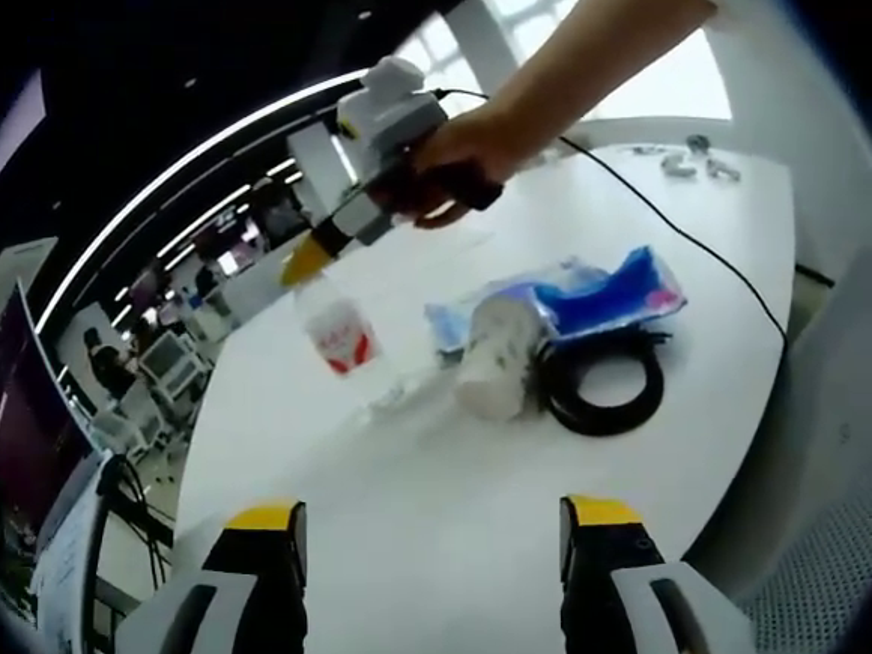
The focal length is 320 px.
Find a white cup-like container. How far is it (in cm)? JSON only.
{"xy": [499, 355], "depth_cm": 23.0}
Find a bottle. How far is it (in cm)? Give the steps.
Location: (337, 331)
Opposite edges: (321, 357), (371, 327)
Apparent span = sqrt((371 - 321)^2 + (357 - 327)^2) = 58 px
Physical span ≈ 5.2 cm
Distance from the camera = focal length * physical span / apparent span = 320 * 5.2 / 58 = 28.7 cm
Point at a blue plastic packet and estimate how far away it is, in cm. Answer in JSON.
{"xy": [594, 290], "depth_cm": 25.3}
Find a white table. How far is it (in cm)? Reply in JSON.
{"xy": [421, 508], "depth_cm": 22.0}
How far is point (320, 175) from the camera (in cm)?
472.1
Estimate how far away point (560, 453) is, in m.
0.208
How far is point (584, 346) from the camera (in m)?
0.259
